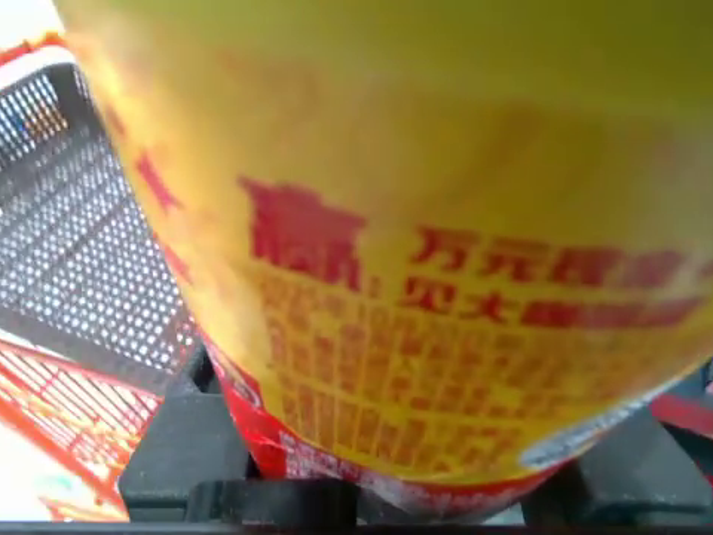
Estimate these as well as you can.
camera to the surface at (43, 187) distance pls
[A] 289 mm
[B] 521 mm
B
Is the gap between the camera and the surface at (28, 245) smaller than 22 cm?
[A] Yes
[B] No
B
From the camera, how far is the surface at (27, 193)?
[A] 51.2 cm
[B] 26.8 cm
A
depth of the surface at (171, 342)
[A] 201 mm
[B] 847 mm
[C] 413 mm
C
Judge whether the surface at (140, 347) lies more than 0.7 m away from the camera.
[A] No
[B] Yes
A
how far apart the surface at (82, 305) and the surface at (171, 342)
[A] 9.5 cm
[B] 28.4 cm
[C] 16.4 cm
A
